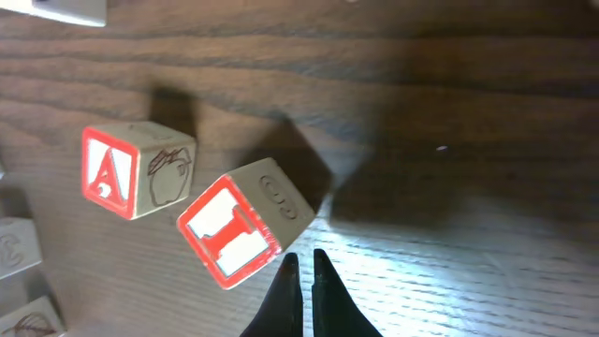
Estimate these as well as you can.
Operator: Check whether the block at pixel <136, 170> lies at a greater depth than the spot at pixel <112, 239>. Write 1 for yes and 0 for no.
Robot: 0
Operator: How far back is the spot at pixel <396, 288> relative to the spot at pixel <527, 142>, as seen by the camera? (Unit: meters)
Robot: 0.023 m
Operator: Does the spot at pixel <408, 43> sit beyond the 0.2 m mark from the camera? Write 1 for yes and 0 for no.
Robot: 0
Operator: Given the spot at pixel <268, 202> and the spot at pixel <105, 307>, return the one farther from the camera.
Robot: the spot at pixel <105, 307>
Operator: Estimate the distance that separates the spot at pixel <112, 239> and the block at pixel <136, 170>. (Unit: meters)
Robot: 0.085 m
Operator: I want to know how far the spot at pixel <293, 168> is from the camera. (Unit: meters)
Robot: 0.115 m
Operator: What is the distance between the spot at pixel <268, 202> and the spot at pixel <408, 43>, measured point to point? (Unit: meters)
Robot: 0.066 m
